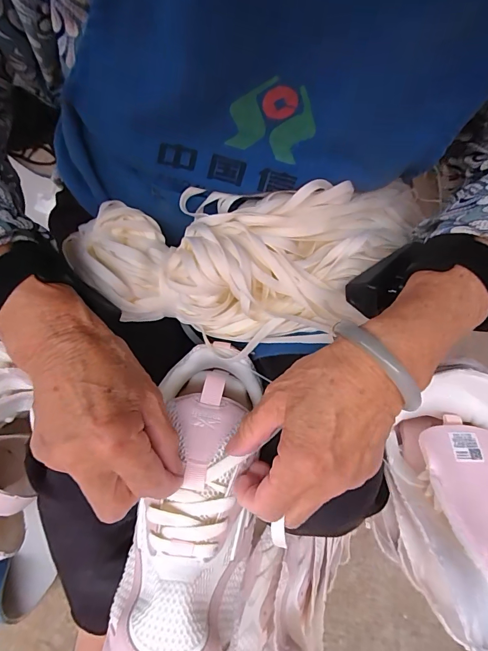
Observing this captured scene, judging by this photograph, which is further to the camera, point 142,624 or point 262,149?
point 262,149

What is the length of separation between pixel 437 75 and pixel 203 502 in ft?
0.991

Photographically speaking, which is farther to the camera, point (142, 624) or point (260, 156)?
point (260, 156)

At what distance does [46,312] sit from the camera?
0.737ft

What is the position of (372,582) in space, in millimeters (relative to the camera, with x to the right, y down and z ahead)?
(211, 425, 623)

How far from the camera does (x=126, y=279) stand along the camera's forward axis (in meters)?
0.293

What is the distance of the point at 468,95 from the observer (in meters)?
0.221

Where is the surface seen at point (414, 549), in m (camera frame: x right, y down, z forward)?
(0.133, 0.175, 0.295)

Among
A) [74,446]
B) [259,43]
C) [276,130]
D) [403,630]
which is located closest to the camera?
[74,446]

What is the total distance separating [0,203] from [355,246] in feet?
0.805

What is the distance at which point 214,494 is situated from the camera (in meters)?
0.263

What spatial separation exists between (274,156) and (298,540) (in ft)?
1.182

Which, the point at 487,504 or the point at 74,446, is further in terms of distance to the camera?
the point at 487,504

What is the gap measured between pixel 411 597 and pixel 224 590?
1.817 feet

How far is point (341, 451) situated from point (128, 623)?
0.177 metres

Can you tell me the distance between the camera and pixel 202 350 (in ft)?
1.052

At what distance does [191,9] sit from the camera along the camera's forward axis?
210 millimetres

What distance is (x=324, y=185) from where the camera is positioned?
0.299 m

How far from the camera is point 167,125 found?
27.6 cm

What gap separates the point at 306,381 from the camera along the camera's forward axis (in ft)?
0.718

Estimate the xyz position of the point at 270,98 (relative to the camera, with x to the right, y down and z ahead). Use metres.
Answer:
(0.019, -0.160, 0.266)

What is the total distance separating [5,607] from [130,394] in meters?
0.566

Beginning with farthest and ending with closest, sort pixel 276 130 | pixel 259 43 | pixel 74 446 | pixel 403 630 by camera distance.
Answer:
1. pixel 403 630
2. pixel 276 130
3. pixel 259 43
4. pixel 74 446
